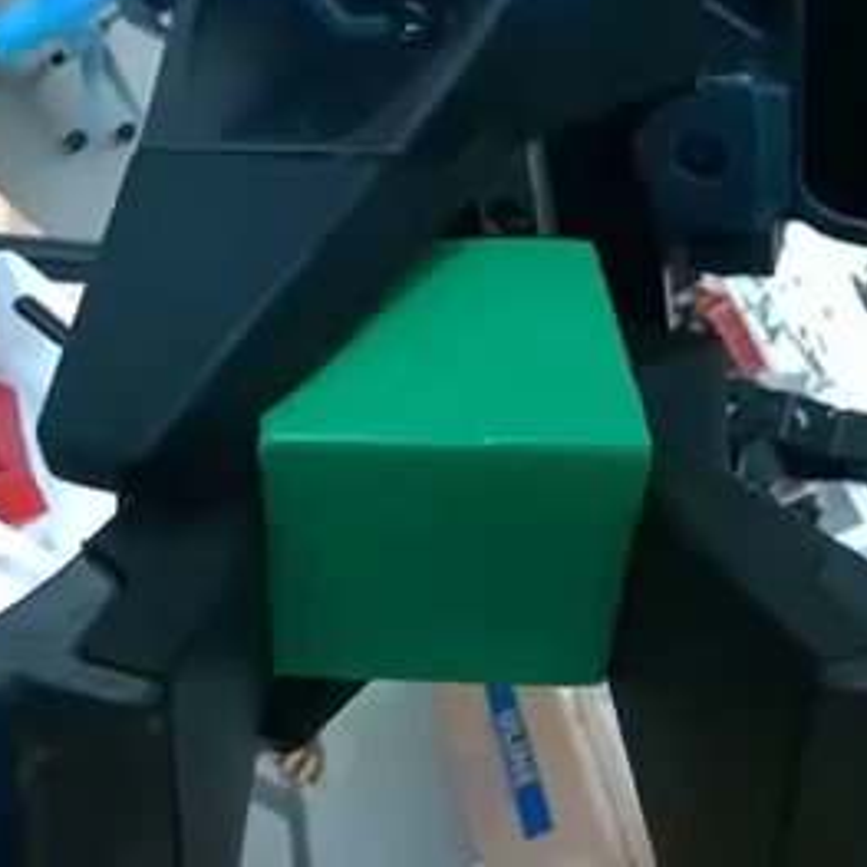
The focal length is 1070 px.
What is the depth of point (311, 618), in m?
0.092
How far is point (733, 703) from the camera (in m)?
0.068
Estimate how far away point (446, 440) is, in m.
0.084
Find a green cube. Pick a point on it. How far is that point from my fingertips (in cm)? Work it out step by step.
Where the fingertips would meet: at (432, 471), depth ~ 11.0 cm
Green cube: at (453, 453), depth ~ 8.3 cm
Forward = object depth - fingertip depth = 8.3 - 11.0 = -2.7 cm
Right of the fingertips ~ -0.1 cm
Down from the fingertips ~ -0.6 cm
Straight-line distance = sqrt(forward**2 + right**2 + down**2) = sqrt((-2.7)**2 + (-0.1)**2 + (-0.6)**2) = 2.8 cm
